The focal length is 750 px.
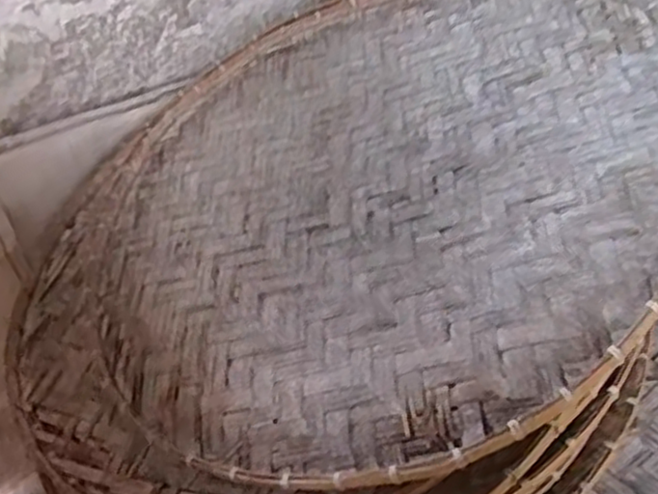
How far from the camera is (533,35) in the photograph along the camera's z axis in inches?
36.10

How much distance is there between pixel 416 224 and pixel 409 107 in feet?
0.635

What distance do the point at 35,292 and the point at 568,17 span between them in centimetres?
75.1

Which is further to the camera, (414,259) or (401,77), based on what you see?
(401,77)

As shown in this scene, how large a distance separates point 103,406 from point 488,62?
2.015 ft

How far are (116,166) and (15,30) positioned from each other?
0.941ft

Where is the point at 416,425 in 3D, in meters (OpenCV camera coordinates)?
(0.079, 0.161, 0.665)

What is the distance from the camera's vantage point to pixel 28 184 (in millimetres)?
1111

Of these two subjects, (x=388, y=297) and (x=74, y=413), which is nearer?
(x=388, y=297)

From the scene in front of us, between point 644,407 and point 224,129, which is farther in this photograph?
point 224,129

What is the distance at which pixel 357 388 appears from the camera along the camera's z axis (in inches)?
28.04

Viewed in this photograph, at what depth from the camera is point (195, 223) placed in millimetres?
955

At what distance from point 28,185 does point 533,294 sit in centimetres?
76.4

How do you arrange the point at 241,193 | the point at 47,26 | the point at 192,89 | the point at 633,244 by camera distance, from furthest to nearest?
the point at 47,26, the point at 192,89, the point at 241,193, the point at 633,244

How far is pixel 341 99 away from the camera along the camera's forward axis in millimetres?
1005

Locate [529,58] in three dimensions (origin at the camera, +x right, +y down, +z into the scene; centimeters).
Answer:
(23.7, -22.1, 89.6)

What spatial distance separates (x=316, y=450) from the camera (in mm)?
698

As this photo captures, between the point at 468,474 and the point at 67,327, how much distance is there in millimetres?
550

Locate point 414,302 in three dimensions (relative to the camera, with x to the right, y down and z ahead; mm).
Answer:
(87, 57, 756)

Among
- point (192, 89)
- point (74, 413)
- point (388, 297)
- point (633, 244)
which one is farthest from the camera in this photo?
point (192, 89)

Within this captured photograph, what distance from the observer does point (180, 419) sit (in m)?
0.784

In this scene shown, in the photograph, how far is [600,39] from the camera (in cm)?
86.4

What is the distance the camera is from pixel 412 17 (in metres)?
1.038
